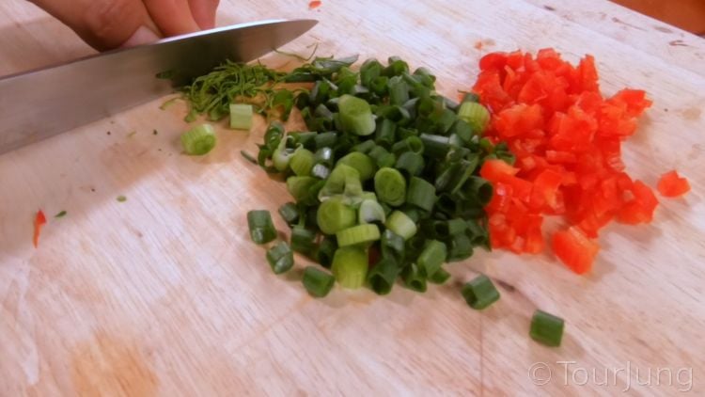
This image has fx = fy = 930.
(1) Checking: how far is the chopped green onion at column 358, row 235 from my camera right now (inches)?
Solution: 11.3in
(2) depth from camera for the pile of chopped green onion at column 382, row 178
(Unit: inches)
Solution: 11.7in
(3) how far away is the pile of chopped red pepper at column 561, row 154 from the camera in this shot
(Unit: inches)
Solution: 12.2in
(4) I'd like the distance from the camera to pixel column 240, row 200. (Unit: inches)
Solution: 12.2in
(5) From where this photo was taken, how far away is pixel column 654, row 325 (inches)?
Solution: 11.0in
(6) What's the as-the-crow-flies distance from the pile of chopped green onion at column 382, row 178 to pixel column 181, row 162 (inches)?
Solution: 2.9in
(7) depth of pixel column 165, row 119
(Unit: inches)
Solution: 13.3in
